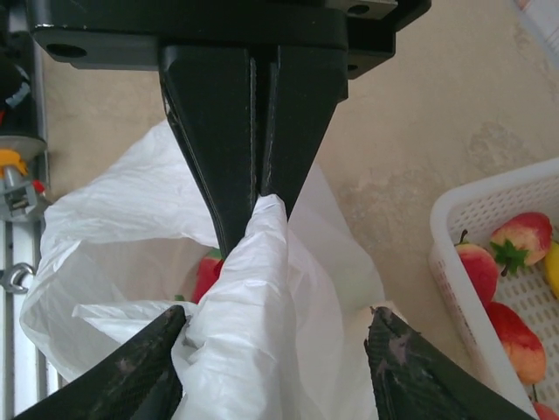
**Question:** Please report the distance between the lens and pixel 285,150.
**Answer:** 91 mm.

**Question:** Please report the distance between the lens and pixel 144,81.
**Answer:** 462 mm.

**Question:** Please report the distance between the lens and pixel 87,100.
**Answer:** 447 mm.

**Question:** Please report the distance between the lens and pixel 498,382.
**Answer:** 248 mm.

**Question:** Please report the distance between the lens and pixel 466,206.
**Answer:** 313 mm.

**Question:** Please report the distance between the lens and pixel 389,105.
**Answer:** 463 mm.

